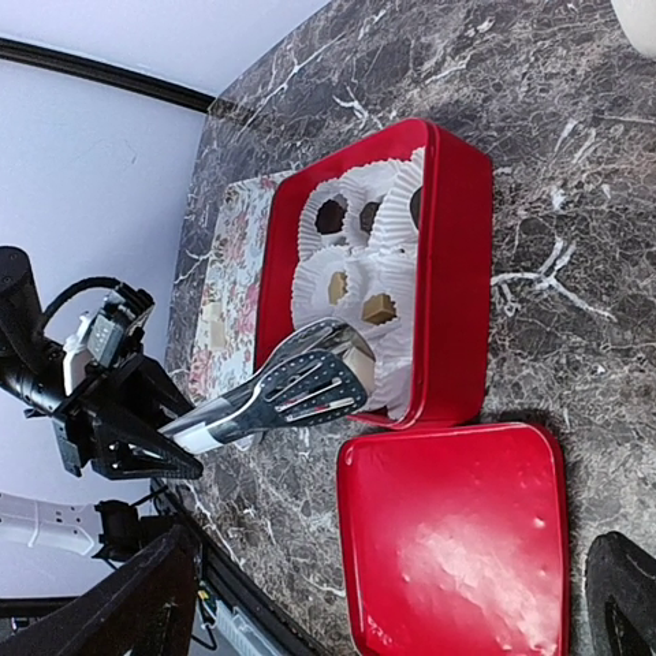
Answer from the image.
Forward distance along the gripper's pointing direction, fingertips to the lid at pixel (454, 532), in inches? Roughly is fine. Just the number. 5
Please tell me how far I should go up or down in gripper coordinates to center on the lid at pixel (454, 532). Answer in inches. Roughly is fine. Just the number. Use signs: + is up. -6
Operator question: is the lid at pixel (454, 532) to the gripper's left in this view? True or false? False
